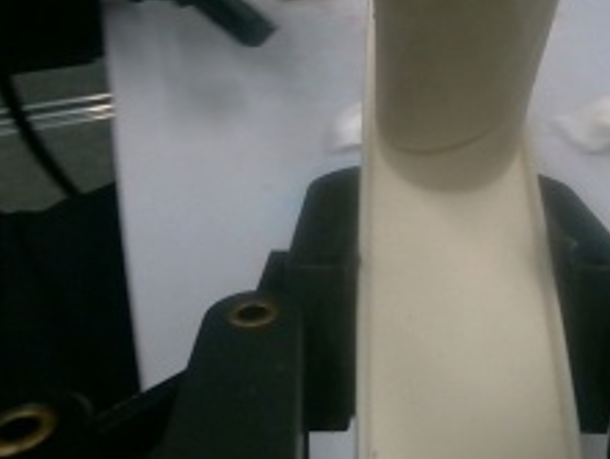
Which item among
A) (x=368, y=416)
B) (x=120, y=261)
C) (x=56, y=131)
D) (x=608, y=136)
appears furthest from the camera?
(x=56, y=131)

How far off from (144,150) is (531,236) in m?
0.26

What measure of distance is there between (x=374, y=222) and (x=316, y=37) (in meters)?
0.32

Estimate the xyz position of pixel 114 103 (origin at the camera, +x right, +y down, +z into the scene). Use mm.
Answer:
(-104, -70, 347)

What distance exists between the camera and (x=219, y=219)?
0.940 feet

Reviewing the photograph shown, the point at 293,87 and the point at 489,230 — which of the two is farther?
the point at 293,87

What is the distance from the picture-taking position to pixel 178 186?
0.992ft

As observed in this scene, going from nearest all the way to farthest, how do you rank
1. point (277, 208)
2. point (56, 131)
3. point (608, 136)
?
point (277, 208) < point (608, 136) < point (56, 131)

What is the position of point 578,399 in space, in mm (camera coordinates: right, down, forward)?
(37, 23, 77)

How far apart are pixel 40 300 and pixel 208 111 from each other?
12.7 cm

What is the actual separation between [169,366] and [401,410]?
0.591 feet

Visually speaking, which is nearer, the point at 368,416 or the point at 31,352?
the point at 368,416

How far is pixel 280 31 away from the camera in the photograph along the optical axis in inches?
15.22

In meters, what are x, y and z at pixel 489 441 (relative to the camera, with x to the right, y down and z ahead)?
(0.022, 0.025, 0.070)

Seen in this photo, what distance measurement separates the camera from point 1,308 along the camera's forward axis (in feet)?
1.02

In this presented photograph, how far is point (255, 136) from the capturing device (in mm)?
322

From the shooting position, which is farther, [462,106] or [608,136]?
[608,136]

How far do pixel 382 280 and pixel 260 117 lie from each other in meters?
0.26

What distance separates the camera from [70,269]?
342 millimetres

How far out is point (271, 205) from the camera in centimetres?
29.0

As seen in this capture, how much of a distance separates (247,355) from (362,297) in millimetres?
22

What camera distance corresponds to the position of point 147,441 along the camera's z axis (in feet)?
0.23

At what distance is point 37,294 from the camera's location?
322mm
